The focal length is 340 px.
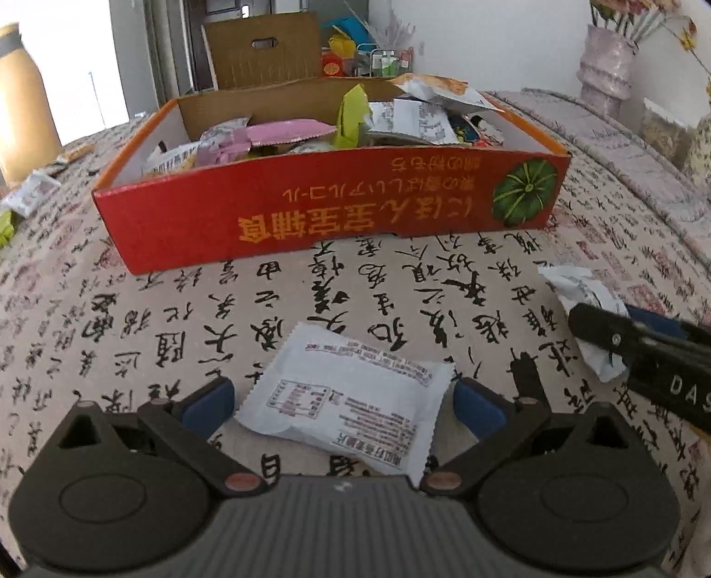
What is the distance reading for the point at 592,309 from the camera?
0.146 m

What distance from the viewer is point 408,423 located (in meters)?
0.133

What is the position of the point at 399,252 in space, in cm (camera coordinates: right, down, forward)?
(2.9, -2.4, 22.5)

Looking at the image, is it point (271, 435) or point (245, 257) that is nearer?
point (271, 435)

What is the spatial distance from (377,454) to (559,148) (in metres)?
0.243

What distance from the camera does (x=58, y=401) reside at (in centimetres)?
13.3

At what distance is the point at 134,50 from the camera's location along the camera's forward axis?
1904 millimetres

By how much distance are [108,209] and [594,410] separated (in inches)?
9.61

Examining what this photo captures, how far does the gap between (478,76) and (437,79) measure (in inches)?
48.98

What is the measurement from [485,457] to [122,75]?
9.774 ft

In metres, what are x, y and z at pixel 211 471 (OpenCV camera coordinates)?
(-0.029, 0.037, 0.059)

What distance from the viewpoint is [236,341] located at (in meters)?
0.172

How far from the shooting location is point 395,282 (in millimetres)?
205

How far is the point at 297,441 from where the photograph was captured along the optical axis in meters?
0.136

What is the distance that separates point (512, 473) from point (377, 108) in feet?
0.801

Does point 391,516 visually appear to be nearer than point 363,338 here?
Yes

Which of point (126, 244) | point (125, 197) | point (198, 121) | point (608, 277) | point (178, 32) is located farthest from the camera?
point (178, 32)

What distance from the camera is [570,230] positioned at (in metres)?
0.258

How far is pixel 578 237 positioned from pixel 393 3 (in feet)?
7.803

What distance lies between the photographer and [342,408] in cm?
13.5

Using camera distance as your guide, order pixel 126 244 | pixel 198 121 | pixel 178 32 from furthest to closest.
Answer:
pixel 178 32 > pixel 198 121 > pixel 126 244

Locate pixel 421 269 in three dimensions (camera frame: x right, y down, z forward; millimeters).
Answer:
(41, -12, 215)

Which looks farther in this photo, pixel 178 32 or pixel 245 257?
pixel 178 32
